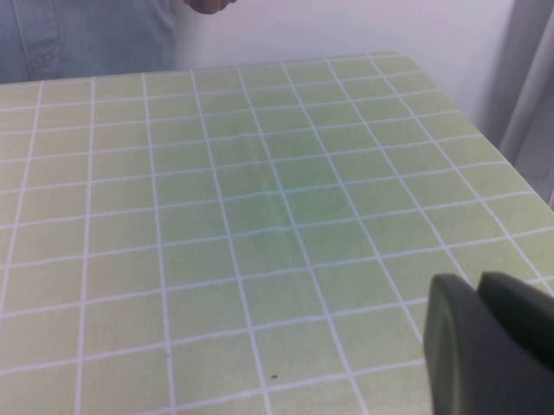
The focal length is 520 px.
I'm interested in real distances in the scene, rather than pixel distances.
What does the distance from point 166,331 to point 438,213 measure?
248 millimetres

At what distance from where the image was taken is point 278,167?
496 mm

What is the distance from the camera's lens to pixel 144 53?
67.3 centimetres

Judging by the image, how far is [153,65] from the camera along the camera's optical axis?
68.5cm

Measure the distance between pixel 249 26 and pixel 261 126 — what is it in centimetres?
22.3

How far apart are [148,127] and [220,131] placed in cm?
7.4

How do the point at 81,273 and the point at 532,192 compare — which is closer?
the point at 81,273

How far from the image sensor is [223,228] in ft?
1.410

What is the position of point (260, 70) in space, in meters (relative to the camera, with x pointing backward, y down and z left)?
(-0.645, -0.182, 0.019)

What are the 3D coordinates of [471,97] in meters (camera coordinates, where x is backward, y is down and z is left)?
(-0.822, -0.189, -0.304)

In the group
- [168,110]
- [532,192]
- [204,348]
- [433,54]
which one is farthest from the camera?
[433,54]

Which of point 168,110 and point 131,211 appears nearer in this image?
point 131,211

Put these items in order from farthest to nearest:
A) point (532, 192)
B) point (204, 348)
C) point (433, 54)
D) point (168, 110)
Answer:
point (433, 54) → point (168, 110) → point (532, 192) → point (204, 348)

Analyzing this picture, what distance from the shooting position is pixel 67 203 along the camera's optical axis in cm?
44.8

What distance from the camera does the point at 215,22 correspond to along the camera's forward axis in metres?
0.693

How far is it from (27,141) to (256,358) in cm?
33.4

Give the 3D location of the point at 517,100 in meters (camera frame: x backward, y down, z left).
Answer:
(-0.840, -0.188, -0.383)

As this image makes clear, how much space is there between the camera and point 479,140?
0.541 m

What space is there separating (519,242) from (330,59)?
35.6 centimetres

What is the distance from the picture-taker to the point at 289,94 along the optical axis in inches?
23.73

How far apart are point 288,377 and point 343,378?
1.35 inches

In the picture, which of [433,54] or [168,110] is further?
[433,54]

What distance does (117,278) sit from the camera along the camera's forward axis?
38.7 centimetres
